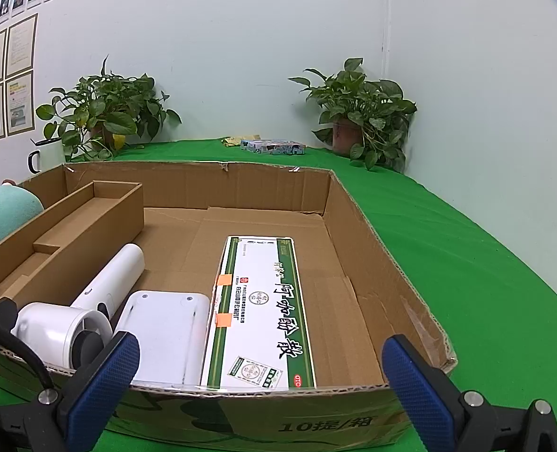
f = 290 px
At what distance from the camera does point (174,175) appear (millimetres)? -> approx. 393 mm
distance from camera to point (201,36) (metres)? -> approx. 0.926 m
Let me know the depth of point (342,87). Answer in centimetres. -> approx. 91.1 cm
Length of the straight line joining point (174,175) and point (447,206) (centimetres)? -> approx. 59.8 cm
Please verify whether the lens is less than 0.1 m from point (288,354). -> no
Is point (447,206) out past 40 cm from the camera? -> yes
